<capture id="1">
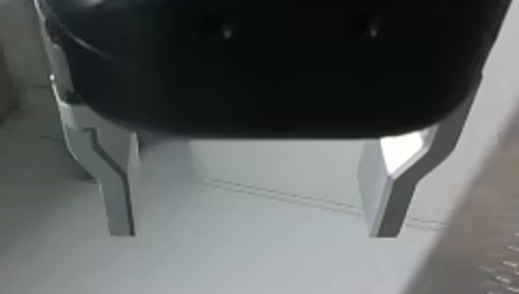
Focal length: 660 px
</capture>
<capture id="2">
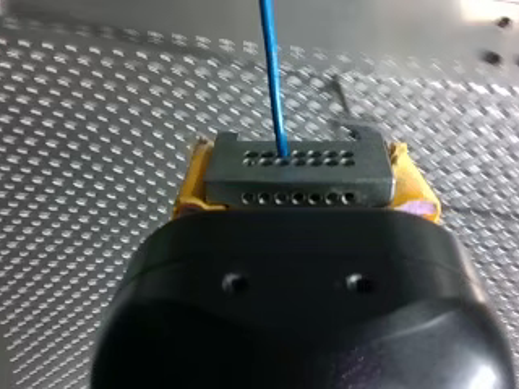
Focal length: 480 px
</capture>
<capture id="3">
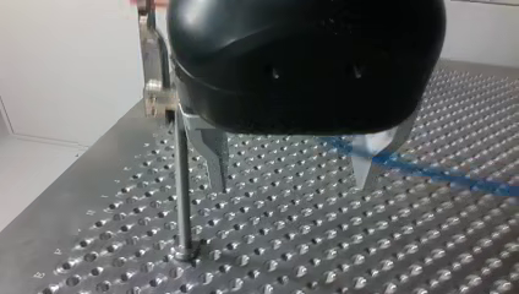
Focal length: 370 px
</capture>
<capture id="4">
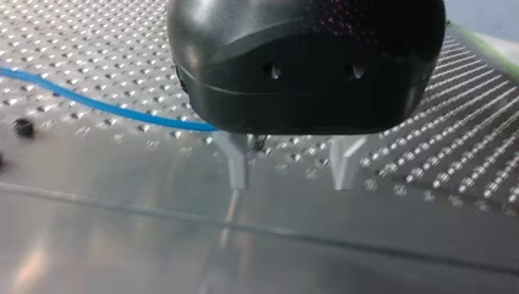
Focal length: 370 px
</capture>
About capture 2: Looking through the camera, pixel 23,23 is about 0.42 metres away.
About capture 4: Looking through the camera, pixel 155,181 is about 0.20 metres away.
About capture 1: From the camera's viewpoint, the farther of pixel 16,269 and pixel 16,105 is pixel 16,105.
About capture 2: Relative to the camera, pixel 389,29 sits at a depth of 0.40 metres.
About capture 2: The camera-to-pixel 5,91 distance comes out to 0.45 metres.
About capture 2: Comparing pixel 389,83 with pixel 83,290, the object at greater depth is pixel 83,290.
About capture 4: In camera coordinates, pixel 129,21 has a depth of 0.38 metres.
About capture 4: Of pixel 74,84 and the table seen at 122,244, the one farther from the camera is pixel 74,84.
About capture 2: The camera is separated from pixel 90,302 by 0.56 metres.
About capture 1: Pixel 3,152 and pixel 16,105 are 0.34 metres apart.
